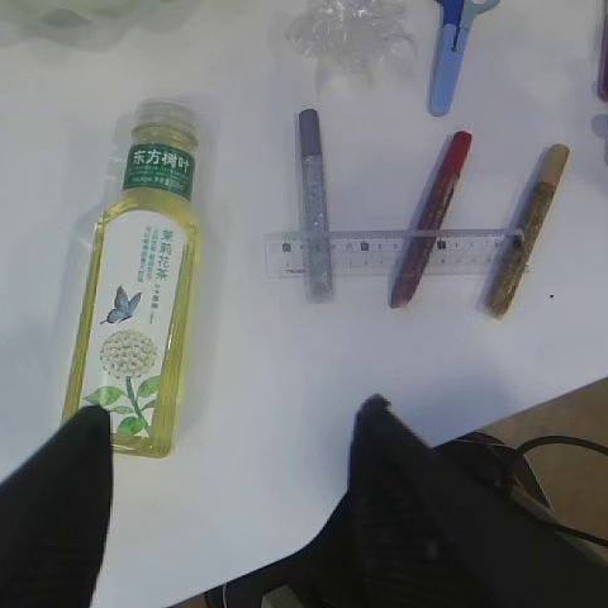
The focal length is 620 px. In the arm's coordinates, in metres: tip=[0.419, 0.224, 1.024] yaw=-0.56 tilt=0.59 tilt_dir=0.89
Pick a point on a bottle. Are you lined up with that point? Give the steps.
Bottle: pixel (138, 297)
Spot straight below the gripper: (189, 430)
Gap right in the image ≈ -0.029 m
Gap up in the image ≈ 0.068 m
Image right, in the arm's axes = (cos(yaw), sin(yaw)) = (cos(-0.56), sin(-0.56)) = (0.847, -0.531)
Image up, in the arm's axes = (-sin(yaw), cos(yaw)) = (0.531, 0.847)
Move = gap right · image right + gap up · image up = -0.029 · (0.847, -0.531) + 0.068 · (0.531, 0.847) = (0.012, 0.073) m
New position = tip + move = (0.419, 0.224) + (0.012, 0.073) = (0.431, 0.297) m
Length of the move = √(0.012² + 0.073²) = 0.074 m
Lined up (within 0.02 m)? 0.074 ≥ 0.02, so no
